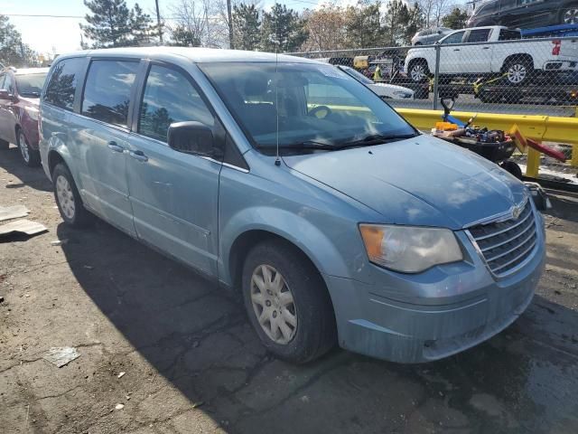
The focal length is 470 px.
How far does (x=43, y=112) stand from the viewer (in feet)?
17.0

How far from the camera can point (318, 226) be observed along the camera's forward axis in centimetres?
243

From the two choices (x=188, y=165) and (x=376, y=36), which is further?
(x=376, y=36)

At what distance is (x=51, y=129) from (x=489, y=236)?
4.52 metres

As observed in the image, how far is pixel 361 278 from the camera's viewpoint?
232 cm

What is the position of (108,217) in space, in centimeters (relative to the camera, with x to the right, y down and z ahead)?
(-167, 0, 434)

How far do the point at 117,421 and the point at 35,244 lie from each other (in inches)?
122

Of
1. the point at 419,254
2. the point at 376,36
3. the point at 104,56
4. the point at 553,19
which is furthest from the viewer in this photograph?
the point at 376,36

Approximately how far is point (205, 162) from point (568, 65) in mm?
11638

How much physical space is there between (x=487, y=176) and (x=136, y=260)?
3.13 meters

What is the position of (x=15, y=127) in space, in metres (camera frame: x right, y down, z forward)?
(-5.12, -1.67, 8.80)

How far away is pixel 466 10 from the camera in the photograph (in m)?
45.6

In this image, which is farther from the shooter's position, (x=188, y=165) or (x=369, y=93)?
(x=369, y=93)

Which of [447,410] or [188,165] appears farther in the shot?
[188,165]

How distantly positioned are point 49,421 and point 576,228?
493 centimetres

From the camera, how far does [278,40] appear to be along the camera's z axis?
3672cm

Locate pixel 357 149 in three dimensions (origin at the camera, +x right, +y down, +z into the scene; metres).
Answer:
(0.44, -0.43, 3.02)

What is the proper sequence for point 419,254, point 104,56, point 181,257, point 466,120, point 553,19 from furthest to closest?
point 553,19 → point 466,120 → point 104,56 → point 181,257 → point 419,254

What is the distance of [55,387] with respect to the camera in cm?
272

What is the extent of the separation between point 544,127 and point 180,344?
5409mm

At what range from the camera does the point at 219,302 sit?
12.0ft

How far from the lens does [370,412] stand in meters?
2.46

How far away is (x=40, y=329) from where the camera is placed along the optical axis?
3318mm
